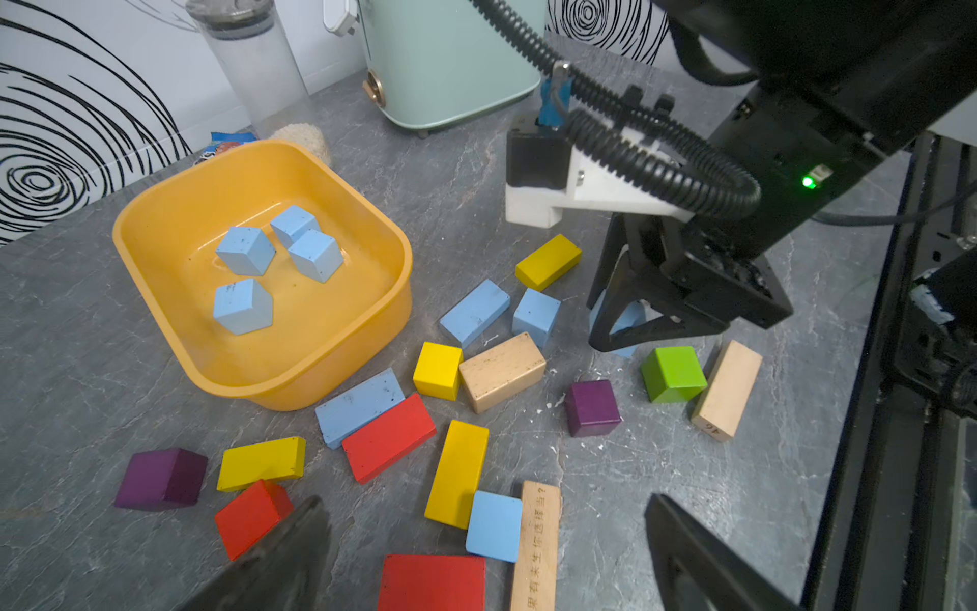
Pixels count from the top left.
From the green light at [807, 182], is the gripper toward the right or left edge of the image?
=> left
On the image's horizontal axis, does the green light at [807, 182] fall left or right of the blue plug at [553, 101]?
=> right
As seen in this image, should the gripper go down or up to get clear of the blue plug at [553, 101]?
=> down
